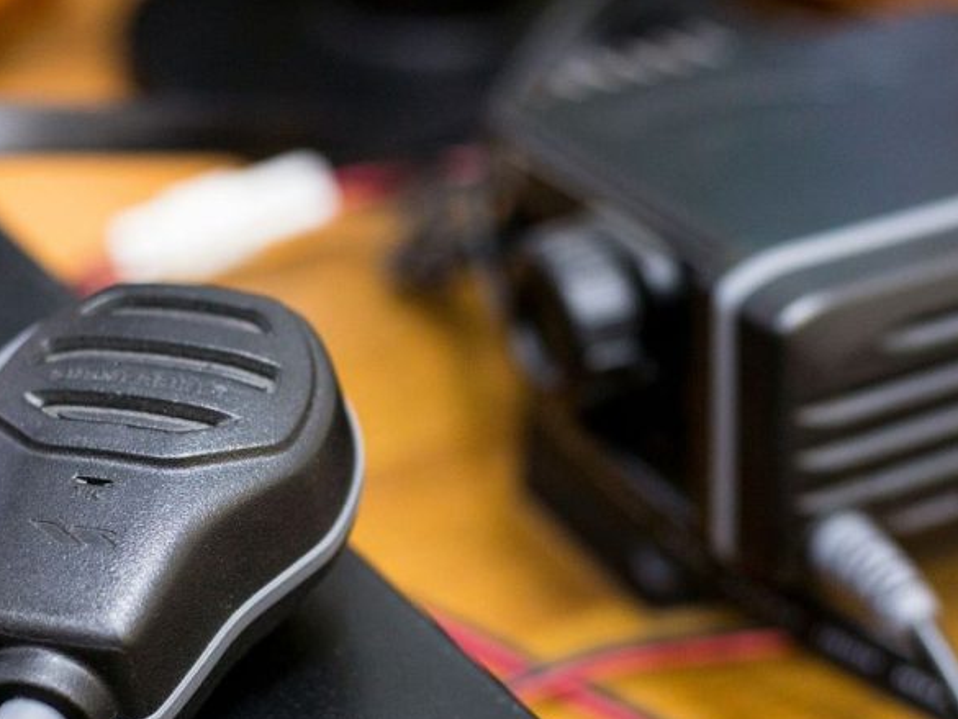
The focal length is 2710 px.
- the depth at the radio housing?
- 47.2 cm
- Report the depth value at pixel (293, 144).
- 64.9 cm
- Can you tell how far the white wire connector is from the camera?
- 63.3 cm
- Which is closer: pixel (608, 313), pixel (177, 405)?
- Pixel (177, 405)
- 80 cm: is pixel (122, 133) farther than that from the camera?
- No
